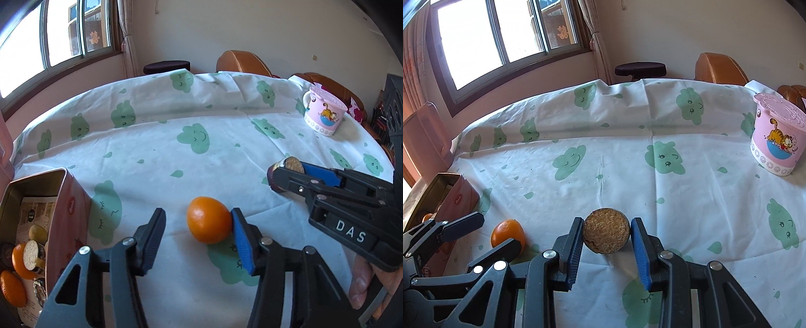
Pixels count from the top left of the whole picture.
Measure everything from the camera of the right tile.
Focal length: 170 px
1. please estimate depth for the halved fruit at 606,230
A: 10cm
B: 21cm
A: 10cm
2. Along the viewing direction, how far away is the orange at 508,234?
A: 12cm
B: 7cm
A: 12cm
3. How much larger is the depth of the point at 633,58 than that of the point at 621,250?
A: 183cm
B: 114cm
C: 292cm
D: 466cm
A: 183cm
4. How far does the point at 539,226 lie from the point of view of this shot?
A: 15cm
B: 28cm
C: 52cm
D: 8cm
A: 15cm
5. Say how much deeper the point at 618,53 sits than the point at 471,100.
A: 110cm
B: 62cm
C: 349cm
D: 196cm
A: 110cm
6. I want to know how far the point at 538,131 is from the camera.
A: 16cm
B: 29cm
B: 29cm
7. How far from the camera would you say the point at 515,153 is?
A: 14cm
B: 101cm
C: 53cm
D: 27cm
D: 27cm
